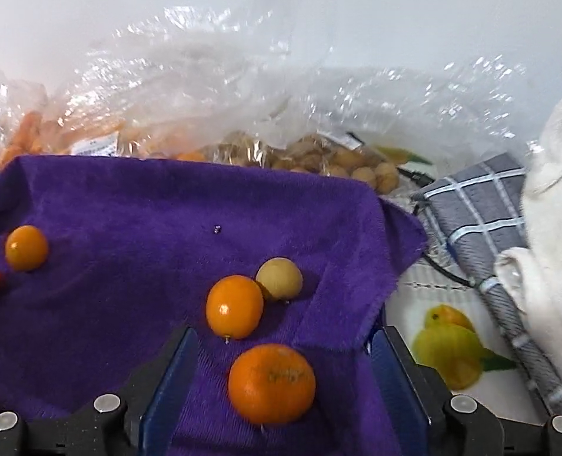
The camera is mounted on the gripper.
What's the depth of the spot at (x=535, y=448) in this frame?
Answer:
Around 2.2 inches.
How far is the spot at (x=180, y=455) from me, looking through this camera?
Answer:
It's about 4.8 inches away.
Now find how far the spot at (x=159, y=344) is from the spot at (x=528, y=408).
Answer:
Roughly 9.0 inches.
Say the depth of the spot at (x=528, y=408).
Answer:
Roughly 6.5 inches from the viewpoint.
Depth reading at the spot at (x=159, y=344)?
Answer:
It's roughly 7.6 inches from the lens.
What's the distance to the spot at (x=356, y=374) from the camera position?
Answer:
Its depth is about 6.9 inches.
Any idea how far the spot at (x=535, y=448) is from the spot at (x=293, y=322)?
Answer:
About 6.3 inches.
